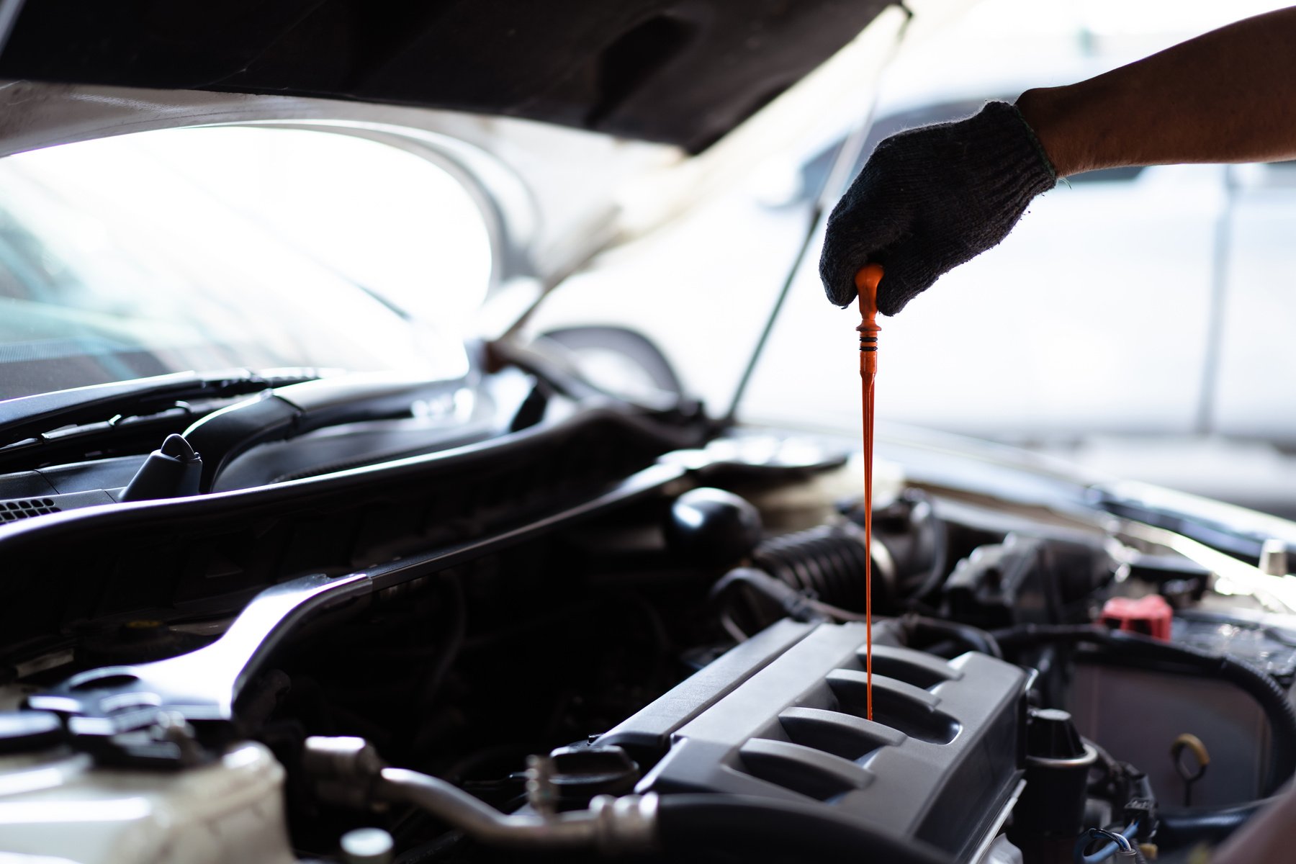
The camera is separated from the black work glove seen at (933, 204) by 0.952 m.
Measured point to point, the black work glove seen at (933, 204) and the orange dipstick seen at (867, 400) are 0.117 m apart.
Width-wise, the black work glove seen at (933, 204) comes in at 0.082 m.
